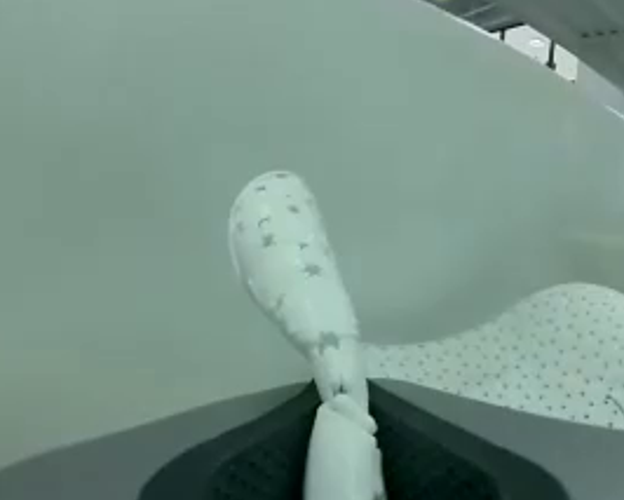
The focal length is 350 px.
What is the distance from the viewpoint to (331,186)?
12.96 inches

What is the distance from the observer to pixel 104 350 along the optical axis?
308 mm

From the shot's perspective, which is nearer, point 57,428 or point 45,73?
point 45,73

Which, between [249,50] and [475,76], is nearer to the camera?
[249,50]

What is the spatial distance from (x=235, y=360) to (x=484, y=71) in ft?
1.366

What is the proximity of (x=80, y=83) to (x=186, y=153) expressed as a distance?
102 mm

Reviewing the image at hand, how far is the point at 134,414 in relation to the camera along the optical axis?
339 millimetres

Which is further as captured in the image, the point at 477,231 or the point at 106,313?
the point at 477,231

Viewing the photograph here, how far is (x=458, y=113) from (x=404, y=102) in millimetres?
73

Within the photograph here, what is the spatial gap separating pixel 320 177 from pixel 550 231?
38.0 centimetres

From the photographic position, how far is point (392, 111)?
32.4cm

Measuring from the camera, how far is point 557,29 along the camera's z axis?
356.4cm

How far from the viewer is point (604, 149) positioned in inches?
18.42

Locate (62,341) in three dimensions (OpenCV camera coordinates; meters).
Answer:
(-0.231, 0.089, 0.292)

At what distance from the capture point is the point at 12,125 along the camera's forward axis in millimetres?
224

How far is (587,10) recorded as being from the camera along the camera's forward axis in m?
3.021

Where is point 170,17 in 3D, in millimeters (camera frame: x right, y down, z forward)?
(-115, -182, 237)

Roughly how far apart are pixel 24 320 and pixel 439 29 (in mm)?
492

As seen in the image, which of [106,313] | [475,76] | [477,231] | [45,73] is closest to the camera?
[45,73]

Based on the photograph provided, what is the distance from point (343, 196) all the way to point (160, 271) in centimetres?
18.2

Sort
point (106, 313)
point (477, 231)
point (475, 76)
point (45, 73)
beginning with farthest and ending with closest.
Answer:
point (477, 231) > point (475, 76) > point (106, 313) > point (45, 73)

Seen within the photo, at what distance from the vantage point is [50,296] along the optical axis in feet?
0.908

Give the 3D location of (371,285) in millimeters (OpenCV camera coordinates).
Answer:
(64, 39, 381)
